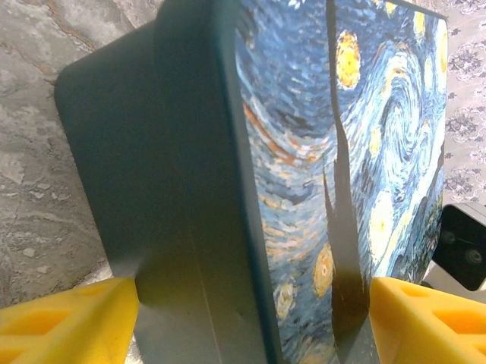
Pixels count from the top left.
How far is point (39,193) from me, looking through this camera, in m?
0.088m
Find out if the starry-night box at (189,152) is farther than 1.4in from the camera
Yes
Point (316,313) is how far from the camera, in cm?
7.0cm
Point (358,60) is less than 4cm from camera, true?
No
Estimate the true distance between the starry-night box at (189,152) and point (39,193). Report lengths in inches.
2.4in
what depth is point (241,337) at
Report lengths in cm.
6.2cm
